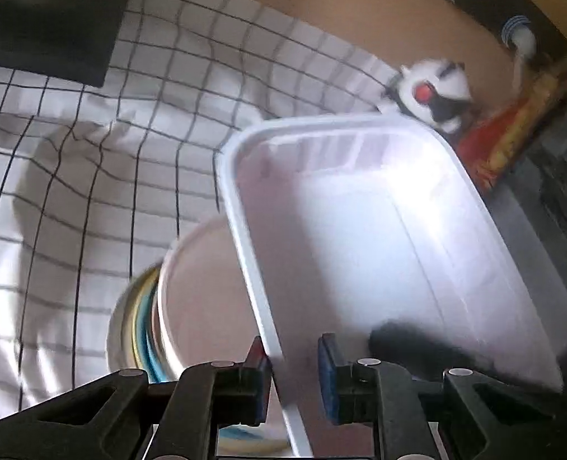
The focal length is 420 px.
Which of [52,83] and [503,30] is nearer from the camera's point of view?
[52,83]

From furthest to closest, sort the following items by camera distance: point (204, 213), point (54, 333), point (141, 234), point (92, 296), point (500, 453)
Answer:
point (204, 213) > point (141, 234) > point (92, 296) > point (54, 333) > point (500, 453)

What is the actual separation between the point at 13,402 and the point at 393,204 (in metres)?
0.295

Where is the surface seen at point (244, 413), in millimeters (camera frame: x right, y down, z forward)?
(-10, 45, 95)

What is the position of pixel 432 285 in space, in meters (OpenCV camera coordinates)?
(0.072, 0.026, 0.190)

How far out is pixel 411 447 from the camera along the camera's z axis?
0.063 m

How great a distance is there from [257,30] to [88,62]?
0.241 metres

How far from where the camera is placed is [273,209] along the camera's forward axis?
19.6 cm

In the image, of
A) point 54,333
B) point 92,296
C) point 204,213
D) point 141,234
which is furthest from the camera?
point 204,213

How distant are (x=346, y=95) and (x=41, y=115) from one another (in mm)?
425

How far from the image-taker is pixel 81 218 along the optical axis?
369 millimetres

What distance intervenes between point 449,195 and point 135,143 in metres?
0.373

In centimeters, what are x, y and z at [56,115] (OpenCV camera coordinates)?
(-26.0, -13.3, 41.4)

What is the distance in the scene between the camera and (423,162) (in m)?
0.198

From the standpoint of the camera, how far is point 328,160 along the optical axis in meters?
0.203

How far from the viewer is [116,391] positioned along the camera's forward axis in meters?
0.082

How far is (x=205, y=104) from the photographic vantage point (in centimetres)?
49.3

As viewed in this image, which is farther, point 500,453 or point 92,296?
point 92,296

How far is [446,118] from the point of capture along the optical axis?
485mm

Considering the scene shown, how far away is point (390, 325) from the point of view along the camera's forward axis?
0.182 metres

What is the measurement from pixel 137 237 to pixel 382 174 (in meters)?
0.271

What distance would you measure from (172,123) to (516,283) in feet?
1.349
